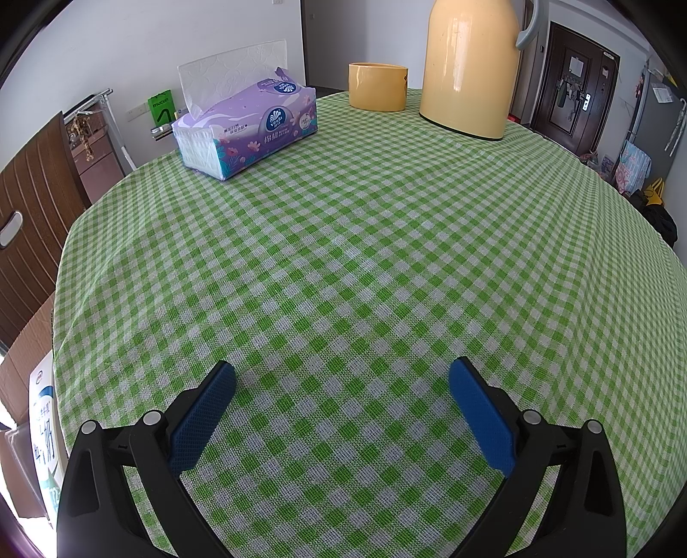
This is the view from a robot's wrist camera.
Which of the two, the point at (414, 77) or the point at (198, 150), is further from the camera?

The farther one is the point at (414, 77).

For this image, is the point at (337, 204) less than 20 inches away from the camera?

yep

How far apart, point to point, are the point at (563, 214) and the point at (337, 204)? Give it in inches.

Roughly 9.0 inches.

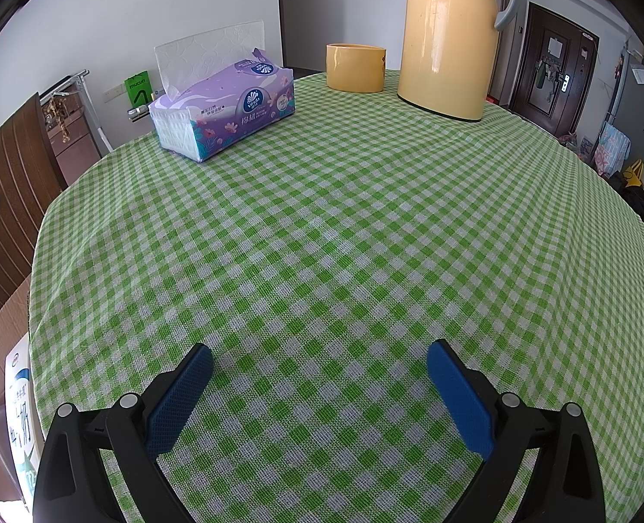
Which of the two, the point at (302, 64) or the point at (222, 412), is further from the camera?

The farther one is the point at (302, 64).

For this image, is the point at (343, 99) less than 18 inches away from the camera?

yep

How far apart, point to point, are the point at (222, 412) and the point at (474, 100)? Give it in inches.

Roughly 16.3 inches.

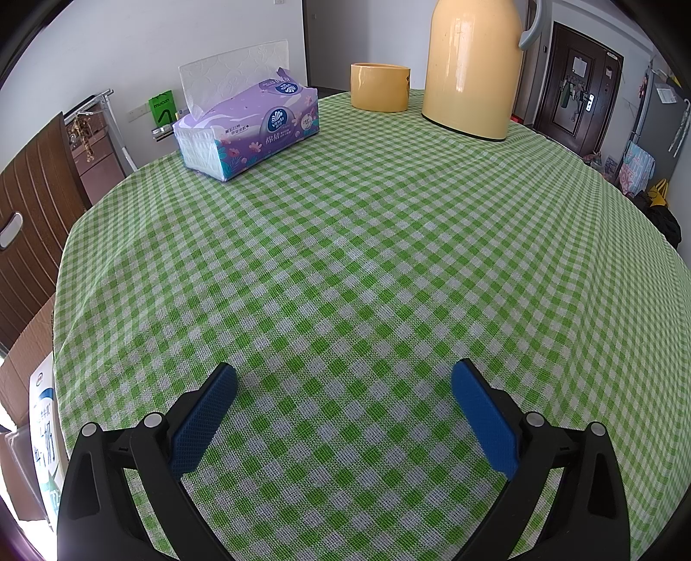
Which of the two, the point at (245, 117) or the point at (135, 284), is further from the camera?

The farther one is the point at (245, 117).

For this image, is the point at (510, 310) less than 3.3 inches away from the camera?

nope

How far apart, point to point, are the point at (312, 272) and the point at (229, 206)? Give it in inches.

Roughly 4.0 inches.

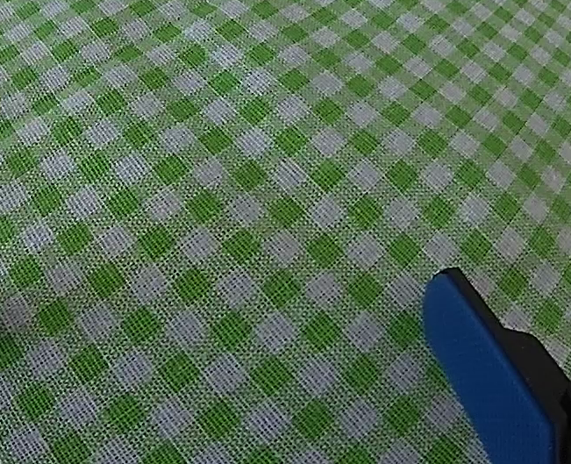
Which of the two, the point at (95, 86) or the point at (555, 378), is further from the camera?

The farther one is the point at (95, 86).

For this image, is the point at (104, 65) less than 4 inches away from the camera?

nope

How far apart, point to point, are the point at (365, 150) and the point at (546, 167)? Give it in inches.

Roughly 2.2 inches.

